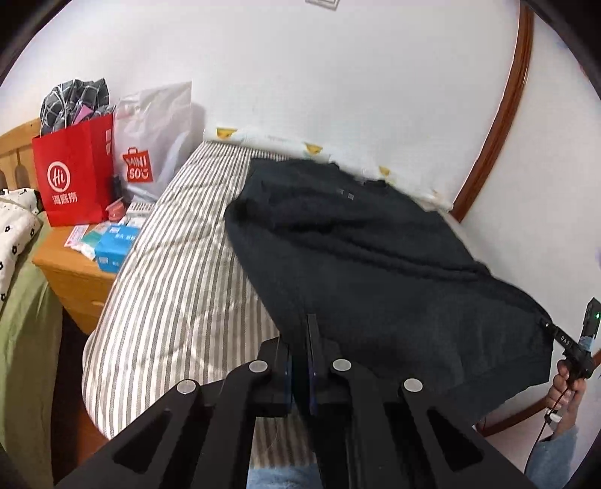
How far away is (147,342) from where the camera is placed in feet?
0.52

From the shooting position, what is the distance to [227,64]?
0.42 meters

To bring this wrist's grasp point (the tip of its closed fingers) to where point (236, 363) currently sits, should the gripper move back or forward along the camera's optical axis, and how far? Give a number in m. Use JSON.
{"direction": "forward", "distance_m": 0.045}

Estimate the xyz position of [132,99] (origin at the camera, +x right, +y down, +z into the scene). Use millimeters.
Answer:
(-350, -340, 314)

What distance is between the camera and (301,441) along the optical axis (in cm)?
14.3

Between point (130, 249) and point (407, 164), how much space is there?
0.77 meters

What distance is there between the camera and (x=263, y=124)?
1.784ft

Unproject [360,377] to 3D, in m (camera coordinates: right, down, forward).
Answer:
(0.022, 0.041, 0.069)

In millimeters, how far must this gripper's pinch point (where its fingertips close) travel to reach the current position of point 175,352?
114

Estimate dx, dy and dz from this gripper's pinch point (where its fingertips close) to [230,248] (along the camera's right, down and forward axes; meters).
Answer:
(-0.079, -0.046, 0.142)

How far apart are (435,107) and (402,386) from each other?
2.627 feet

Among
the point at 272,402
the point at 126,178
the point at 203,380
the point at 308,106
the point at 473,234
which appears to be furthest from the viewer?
the point at 473,234

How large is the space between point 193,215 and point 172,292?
132 mm

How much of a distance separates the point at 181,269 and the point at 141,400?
143mm

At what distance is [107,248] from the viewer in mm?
325

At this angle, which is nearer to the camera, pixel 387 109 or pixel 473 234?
pixel 387 109

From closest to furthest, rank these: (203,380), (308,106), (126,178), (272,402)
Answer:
(272,402) < (203,380) < (126,178) < (308,106)

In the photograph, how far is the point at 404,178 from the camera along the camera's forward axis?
0.67m

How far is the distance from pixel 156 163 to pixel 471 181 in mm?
1055

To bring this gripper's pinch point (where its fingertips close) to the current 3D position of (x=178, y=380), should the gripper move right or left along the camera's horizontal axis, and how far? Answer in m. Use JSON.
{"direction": "left", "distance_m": 0.092}

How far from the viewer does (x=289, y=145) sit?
55.4 cm

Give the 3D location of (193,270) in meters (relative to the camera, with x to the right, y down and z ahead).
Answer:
(-0.110, 0.014, 0.231)

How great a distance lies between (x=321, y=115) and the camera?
543 millimetres

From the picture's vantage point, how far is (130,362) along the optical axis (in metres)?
0.14

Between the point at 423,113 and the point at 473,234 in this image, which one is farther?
the point at 473,234

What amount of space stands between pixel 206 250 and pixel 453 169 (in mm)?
869

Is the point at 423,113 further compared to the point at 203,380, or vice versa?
the point at 423,113
